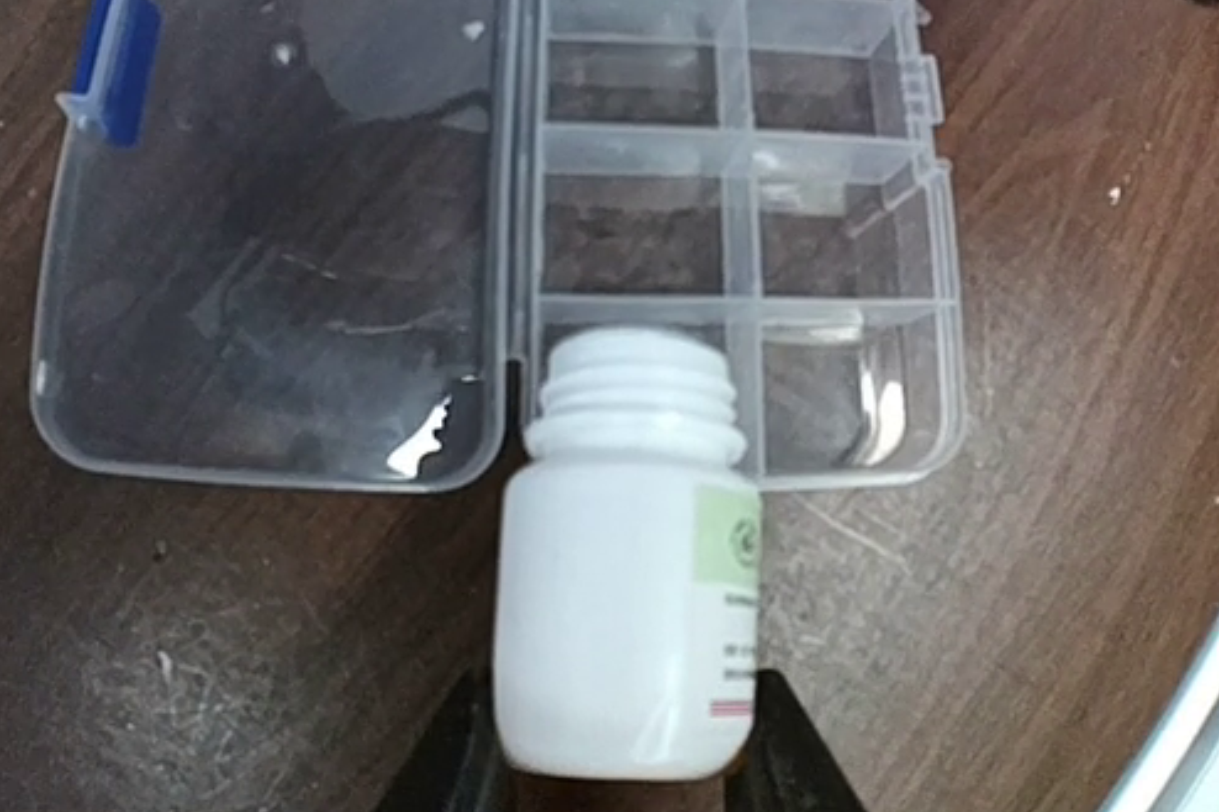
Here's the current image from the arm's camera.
A gripper closing on the small white labelled bottle at x=630, y=517 needs an opening of about 2.7 cm.
